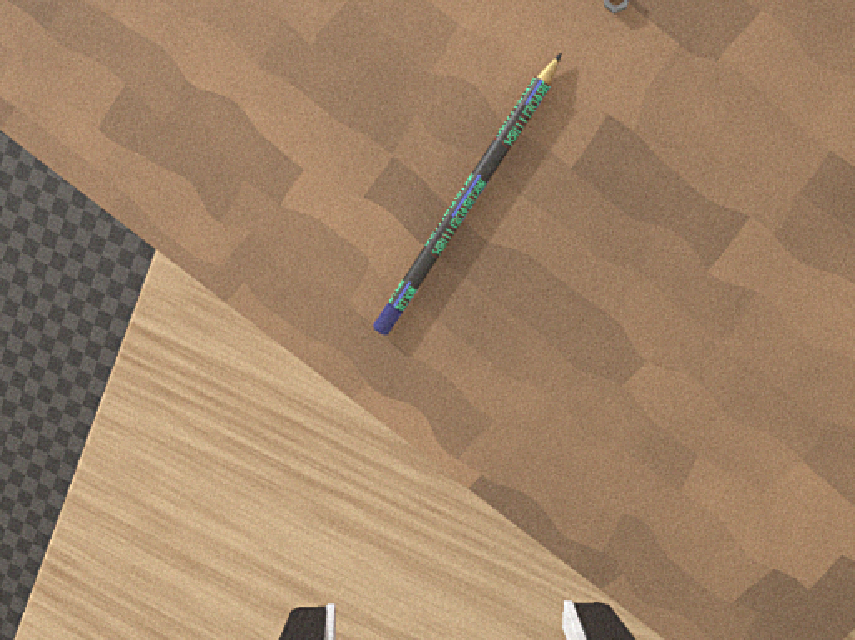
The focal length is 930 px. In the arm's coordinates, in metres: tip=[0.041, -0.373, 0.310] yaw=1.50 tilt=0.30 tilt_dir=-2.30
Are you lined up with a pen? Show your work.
Pen: at (466, 198)
Going straight down, the gripper lands at: (555, 363)
Offset right in the picture: about -0.039 m
Offset up in the picture: about 0.073 m
Picture right, in the arm's axes = (cos(yaw), sin(yaw)) = (cos(1.50), sin(1.50)) = (0.071, 0.997)
Picture up, in the arm's axes = (-sin(yaw), cos(yaw)) = (-0.997, 0.071)
Move = offset right * picture right + offset up * picture up = -0.039 * (0.071, 0.997) + 0.073 * (-0.997, 0.071) = (-0.076, -0.034) m
New position = tip + move = (0.041, -0.373) + (-0.076, -0.034) = (-0.035, -0.407) m
Length of the move = sqrt((-0.076)^2 + (-0.034)^2) = 0.083 m
Lined up (within 0.02 m)? 0.083 >= 0.02, so no
